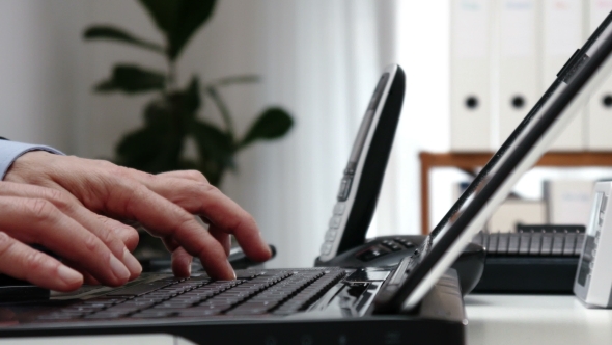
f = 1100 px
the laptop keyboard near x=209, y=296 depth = 61 centimetres.
